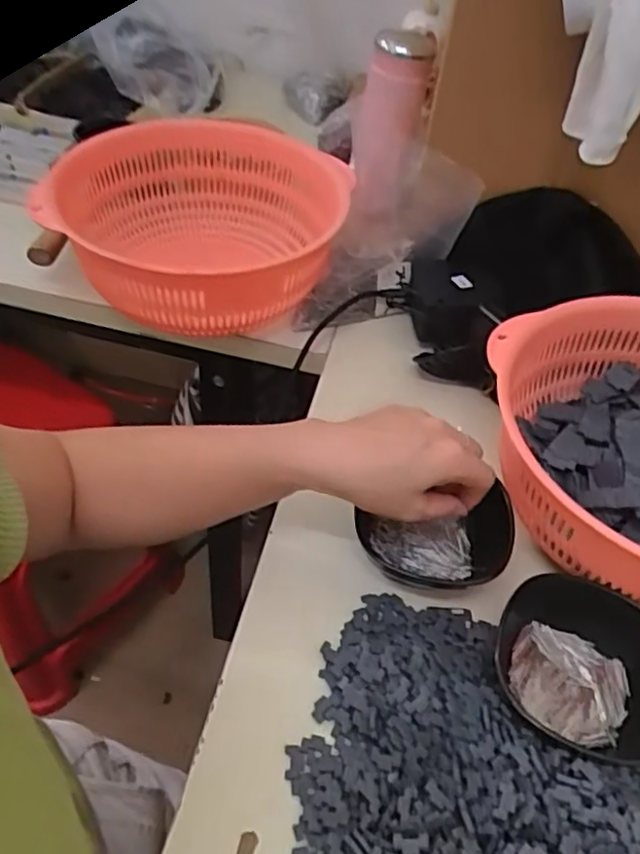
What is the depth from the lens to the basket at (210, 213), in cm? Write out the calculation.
Edges: (27, 209), (349, 209)
Actual size across the view ≈ 31.1 cm
Apparent size = 349 − 27 = 322 px
Focal length ≈ 680 px
Distance = focal length × actual size / apparent size = 680 × 31.1 / 322 = 65.7 cm
